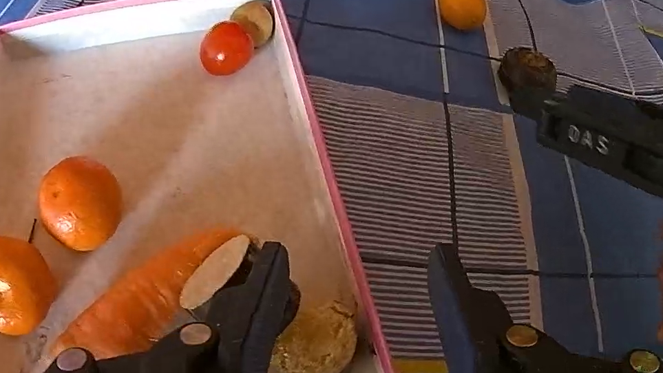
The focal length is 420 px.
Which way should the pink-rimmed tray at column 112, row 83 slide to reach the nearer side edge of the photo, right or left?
left
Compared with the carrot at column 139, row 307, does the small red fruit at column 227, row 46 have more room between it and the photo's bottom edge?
yes
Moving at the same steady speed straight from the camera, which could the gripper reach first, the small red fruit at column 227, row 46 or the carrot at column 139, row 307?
the carrot
